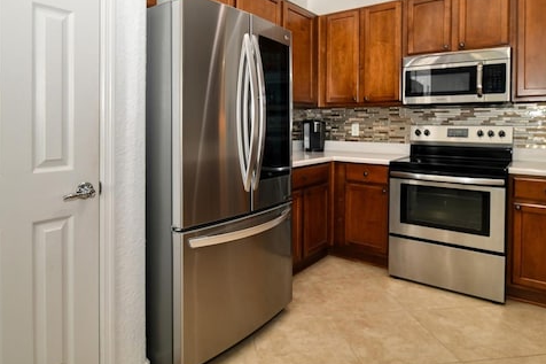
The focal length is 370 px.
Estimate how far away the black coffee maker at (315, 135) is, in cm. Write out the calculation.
Edge pixels: (314, 119), (314, 151)
Physical span ≈ 33.0 cm
Span in pixels = 151 - 119 = 32 px
Depth = focal length · physical span / span in pixels = 370 · 33.0 / 32 = 381.6 cm
